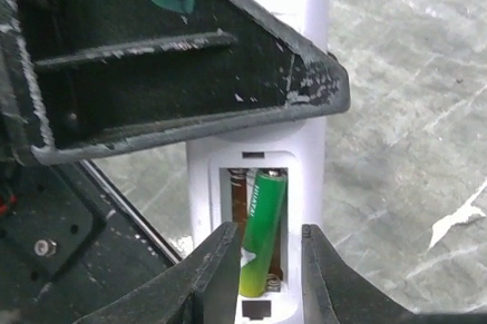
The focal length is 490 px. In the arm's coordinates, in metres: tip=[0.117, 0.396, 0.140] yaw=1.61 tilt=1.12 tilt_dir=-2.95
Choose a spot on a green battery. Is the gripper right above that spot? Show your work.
Green battery: pixel (265, 206)
Going straight down, the gripper lands at: (270, 232)
Gap right in the image: about -0.001 m
Gap up in the image: about 0.008 m
Image right, in the arm's axes = (cos(yaw), sin(yaw)) = (cos(1.61), sin(1.61)) = (-0.039, 0.999)
Image up, in the arm's axes = (-sin(yaw), cos(yaw)) = (-0.999, -0.039)
Move = gap right * image right + gap up * image up = -0.001 * (-0.039, 0.999) + 0.008 * (-0.999, -0.039) = (-0.008, -0.001) m
Goal = tip + move = (0.117, 0.396) + (-0.008, -0.001) = (0.109, 0.395) m
Distance to move = sqrt((-0.008)^2 + (-0.001)^2) = 0.008 m
Lined up (within 0.02 m)? 0.008 < 0.02, so yes
